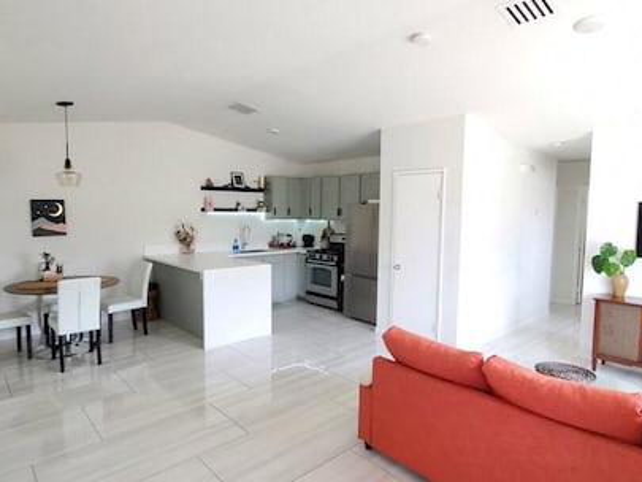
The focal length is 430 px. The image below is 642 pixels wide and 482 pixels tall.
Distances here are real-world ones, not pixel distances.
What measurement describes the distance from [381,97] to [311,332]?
288 cm

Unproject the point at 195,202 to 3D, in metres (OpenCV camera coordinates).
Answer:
(-1.86, -0.58, 6.41)

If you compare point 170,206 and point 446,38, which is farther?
point 170,206

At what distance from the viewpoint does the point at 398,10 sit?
8.36 ft

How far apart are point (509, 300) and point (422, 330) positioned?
140 centimetres

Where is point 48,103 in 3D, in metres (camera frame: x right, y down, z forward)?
(-2.61, -1.31, 4.13)

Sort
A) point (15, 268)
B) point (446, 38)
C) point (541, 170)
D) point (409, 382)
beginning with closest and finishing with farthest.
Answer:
point (409, 382) → point (446, 38) → point (15, 268) → point (541, 170)

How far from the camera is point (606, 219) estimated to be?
435 centimetres

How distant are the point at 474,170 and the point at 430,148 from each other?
1.65ft

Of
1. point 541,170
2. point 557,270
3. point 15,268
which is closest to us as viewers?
point 15,268

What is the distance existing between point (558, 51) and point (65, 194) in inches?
212

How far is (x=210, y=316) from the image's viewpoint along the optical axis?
4.77 metres

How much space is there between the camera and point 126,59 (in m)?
3.05

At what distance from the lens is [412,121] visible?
4.63 metres

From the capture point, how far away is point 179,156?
6.20m

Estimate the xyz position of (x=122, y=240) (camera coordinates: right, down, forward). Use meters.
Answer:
(-2.66, -0.01, 5.79)

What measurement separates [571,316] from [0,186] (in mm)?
7618

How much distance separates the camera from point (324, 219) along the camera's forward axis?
22.8ft

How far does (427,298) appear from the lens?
4723 mm

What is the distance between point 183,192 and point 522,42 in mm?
4796

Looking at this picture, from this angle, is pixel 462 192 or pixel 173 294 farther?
pixel 173 294

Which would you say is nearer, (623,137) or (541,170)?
(623,137)

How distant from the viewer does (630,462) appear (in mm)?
1662
